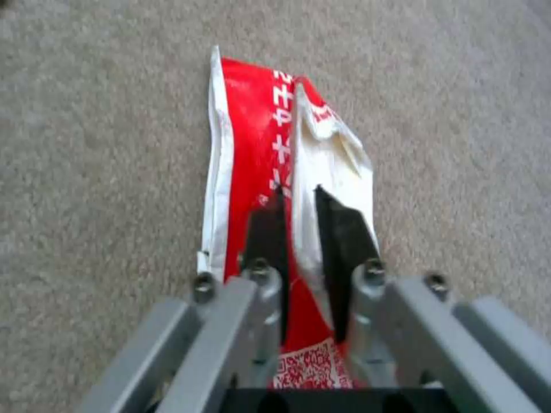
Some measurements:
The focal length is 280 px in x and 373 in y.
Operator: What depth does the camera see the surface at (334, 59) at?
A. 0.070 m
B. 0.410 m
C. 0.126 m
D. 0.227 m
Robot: D
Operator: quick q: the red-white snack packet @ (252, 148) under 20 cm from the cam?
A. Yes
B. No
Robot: A
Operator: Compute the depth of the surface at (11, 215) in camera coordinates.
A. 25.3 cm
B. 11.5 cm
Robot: B
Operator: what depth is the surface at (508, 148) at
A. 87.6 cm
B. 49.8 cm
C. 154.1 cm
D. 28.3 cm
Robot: D
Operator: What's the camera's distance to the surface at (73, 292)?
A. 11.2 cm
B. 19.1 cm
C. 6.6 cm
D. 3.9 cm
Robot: A
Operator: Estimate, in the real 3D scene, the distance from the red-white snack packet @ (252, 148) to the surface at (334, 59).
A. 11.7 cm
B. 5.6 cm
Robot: A
